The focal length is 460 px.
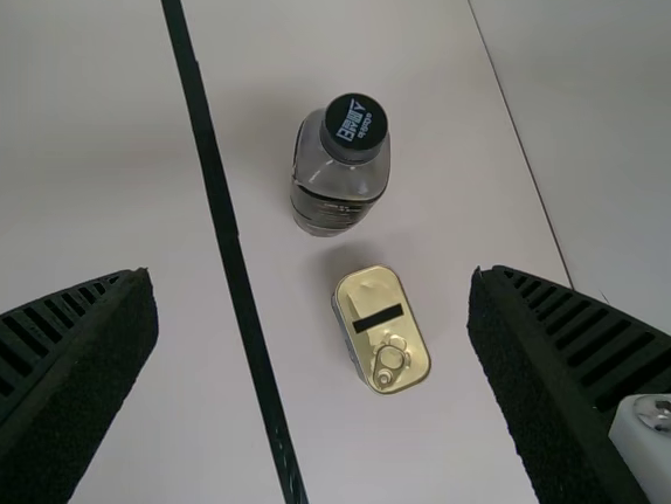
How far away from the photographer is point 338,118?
0.889ft

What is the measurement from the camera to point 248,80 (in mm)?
446

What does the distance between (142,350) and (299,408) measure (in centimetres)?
30.2

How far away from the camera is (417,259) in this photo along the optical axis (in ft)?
1.418

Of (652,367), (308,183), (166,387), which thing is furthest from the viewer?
(166,387)

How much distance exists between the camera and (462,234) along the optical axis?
44.4 centimetres

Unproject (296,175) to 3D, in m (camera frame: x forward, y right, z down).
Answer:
(0.312, -0.026, -0.051)

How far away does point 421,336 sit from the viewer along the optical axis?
37.0 centimetres

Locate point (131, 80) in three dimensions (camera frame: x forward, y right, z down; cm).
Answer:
(43.0, -19.0, -16.1)

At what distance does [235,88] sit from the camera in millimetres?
442

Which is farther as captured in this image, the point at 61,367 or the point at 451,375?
the point at 451,375

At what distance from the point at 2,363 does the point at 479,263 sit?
0.412 m

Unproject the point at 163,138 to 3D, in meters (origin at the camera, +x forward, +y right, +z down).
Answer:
(0.422, -0.158, -0.104)

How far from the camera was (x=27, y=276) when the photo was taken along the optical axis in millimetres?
382

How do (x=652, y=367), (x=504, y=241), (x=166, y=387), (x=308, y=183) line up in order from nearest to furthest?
(x=652, y=367), (x=308, y=183), (x=166, y=387), (x=504, y=241)

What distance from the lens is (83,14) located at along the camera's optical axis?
17.19 inches

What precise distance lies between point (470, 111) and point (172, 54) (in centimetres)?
30.2

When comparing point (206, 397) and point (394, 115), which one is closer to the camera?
point (206, 397)

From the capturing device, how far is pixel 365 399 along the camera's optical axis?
0.399 m

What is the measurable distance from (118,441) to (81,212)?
19.4 cm

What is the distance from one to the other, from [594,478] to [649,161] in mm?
359

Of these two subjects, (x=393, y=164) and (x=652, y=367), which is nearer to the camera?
(x=652, y=367)
